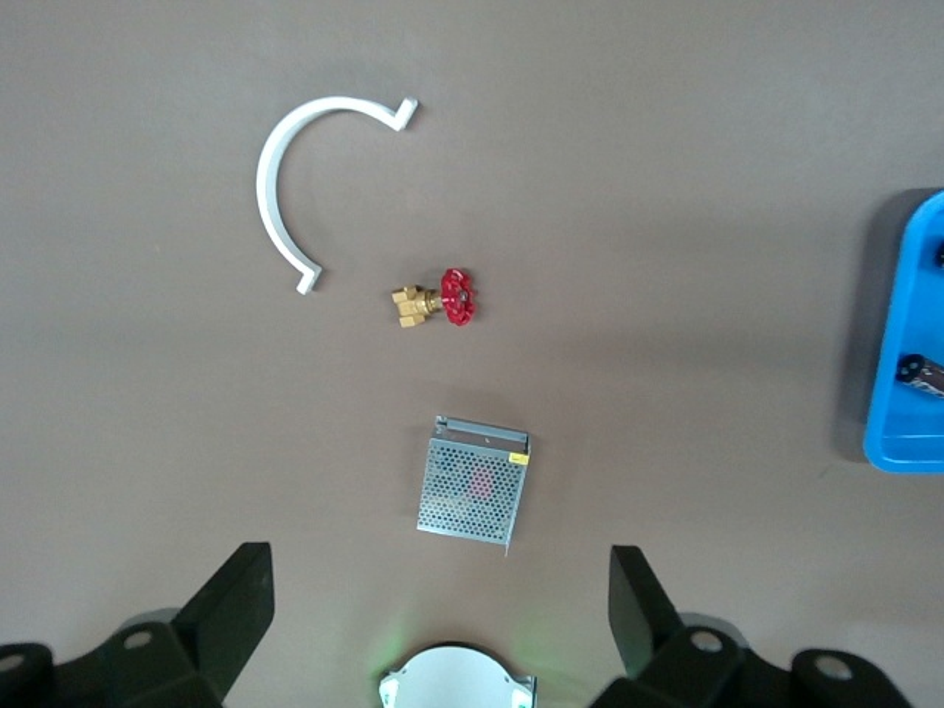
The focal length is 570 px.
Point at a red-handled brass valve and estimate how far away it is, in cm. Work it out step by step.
Pixel: (418, 303)
Opposite edges: (393, 298), (474, 296)
Span in pixels = √((474 − 393)² + (298 − 296)²) = 81 px
Actual span ≈ 7.5 cm
Depth = focal length × actual span ÷ span in pixels = 570 × 7.5 ÷ 81 = 52.8 cm
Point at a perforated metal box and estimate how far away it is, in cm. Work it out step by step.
Pixel: (477, 463)
Opposite edges: (460, 535), (485, 425)
Span in pixels = √((485 − 460)² + (535 − 425)²) = 113 px
Actual span ≈ 11.9 cm
Depth = focal length × actual span ÷ span in pixels = 570 × 11.9 ÷ 113 = 60.0 cm
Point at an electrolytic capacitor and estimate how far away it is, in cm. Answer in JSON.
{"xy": [919, 372], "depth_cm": 50.7}
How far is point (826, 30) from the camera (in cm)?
45.4
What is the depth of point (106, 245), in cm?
55.6
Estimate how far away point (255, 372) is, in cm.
59.1
